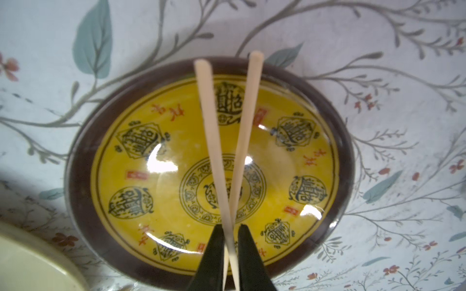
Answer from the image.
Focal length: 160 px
- Calculate the gripper-frame translation, excluding approach, that aligns the gripper with the dark yellow plate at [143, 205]. Use mm.
= left 55 and up 11
- how far is the dark yellow plate in front of gripper along the direction its pointing
Use mm. Just the number.
= 10
